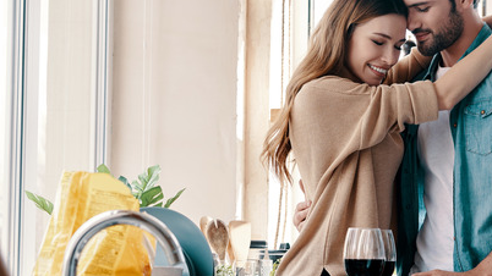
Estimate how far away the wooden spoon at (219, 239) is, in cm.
236.5
